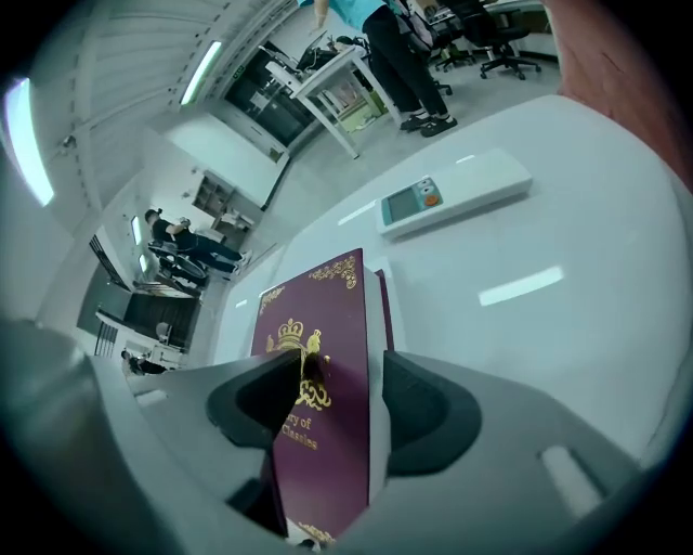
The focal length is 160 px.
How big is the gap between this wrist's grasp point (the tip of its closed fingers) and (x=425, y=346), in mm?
78

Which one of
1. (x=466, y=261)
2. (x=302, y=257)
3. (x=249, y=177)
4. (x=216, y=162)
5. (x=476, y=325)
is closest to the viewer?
(x=476, y=325)

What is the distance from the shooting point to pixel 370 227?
212 millimetres

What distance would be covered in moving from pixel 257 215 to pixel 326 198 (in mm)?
2114

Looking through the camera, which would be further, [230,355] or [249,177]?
[249,177]

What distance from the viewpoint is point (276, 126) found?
3443 millimetres

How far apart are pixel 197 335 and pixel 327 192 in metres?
2.826

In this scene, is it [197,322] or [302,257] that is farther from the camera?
[197,322]

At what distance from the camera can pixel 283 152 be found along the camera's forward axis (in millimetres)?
3945

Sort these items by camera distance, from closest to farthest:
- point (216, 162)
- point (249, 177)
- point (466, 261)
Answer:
1. point (466, 261)
2. point (216, 162)
3. point (249, 177)

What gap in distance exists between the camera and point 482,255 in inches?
4.56

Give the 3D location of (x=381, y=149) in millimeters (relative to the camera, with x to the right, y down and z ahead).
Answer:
(321, -1022, 1145)

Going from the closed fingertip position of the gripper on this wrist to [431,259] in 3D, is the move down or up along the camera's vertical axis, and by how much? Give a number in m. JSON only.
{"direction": "up", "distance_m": 0.066}

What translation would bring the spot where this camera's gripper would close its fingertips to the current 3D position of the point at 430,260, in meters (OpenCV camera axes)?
(0.091, -0.065, 0.039)

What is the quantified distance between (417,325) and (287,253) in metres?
0.274

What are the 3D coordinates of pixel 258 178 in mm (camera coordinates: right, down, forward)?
(-1746, -1961, 2902)

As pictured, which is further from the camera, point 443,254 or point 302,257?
point 302,257

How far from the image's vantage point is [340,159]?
1.587 metres

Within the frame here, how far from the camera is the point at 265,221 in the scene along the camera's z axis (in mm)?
2545

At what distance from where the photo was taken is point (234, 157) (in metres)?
2.506

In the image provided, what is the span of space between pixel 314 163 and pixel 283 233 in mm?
1327

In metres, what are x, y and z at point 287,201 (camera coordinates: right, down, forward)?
(-0.805, -1.051, 2.216)

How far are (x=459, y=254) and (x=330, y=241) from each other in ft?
0.583

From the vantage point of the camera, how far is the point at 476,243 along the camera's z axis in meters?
0.122

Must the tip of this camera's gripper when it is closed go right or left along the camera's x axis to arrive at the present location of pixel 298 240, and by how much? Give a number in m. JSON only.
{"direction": "left", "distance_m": 0.082}

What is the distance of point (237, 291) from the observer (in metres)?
0.438

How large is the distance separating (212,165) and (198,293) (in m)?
3.189
